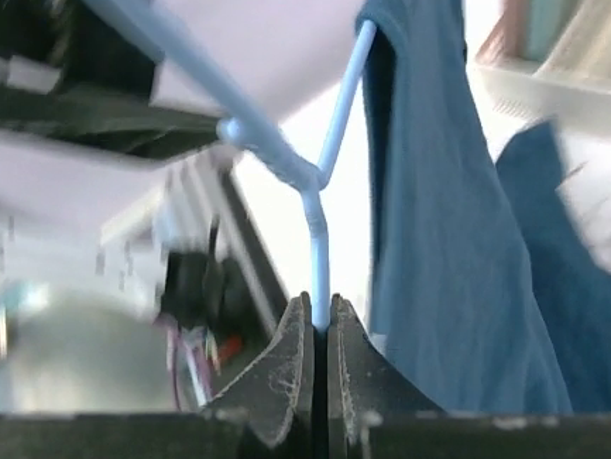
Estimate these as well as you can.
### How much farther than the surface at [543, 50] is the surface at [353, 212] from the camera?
164 mm

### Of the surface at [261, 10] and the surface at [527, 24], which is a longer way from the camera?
the surface at [261, 10]

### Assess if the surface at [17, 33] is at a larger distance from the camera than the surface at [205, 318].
no

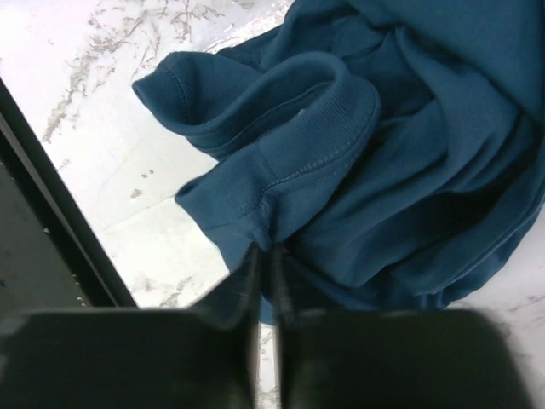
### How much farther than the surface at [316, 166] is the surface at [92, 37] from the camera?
71 mm

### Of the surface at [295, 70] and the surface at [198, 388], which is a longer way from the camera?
the surface at [295, 70]

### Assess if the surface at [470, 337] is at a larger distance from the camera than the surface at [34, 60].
no

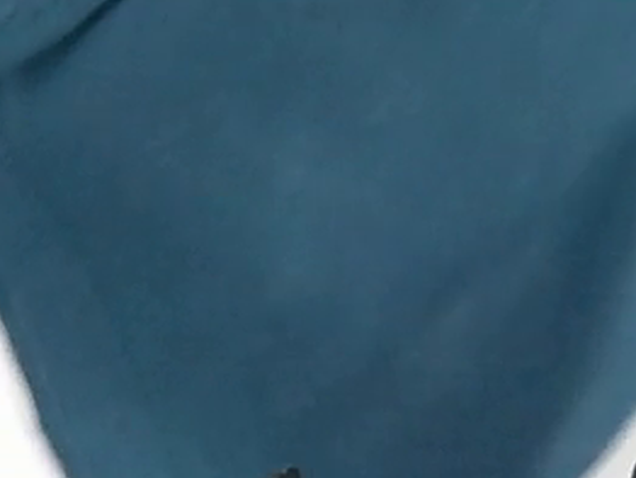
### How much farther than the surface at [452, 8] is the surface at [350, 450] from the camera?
35 mm

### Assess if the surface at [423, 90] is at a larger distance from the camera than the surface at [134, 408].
no

